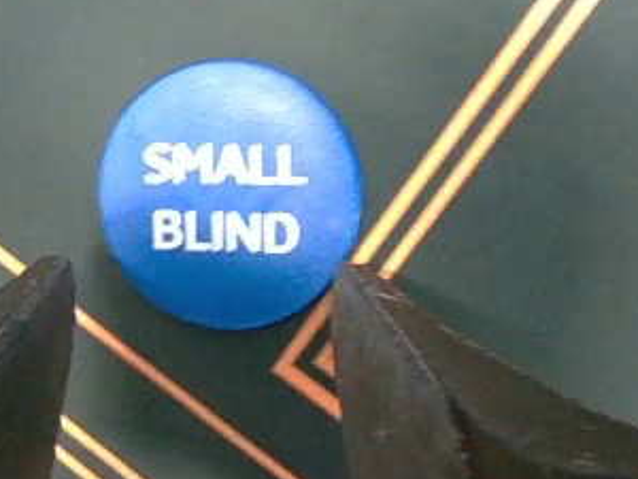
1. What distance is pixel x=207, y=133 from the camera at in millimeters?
It's 147mm away.
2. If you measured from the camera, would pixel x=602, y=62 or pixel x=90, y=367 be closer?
Pixel x=602, y=62 is the nearer one.
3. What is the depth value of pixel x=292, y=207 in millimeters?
Roughly 147mm.
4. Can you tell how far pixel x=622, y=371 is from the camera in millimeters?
It's 145mm away.
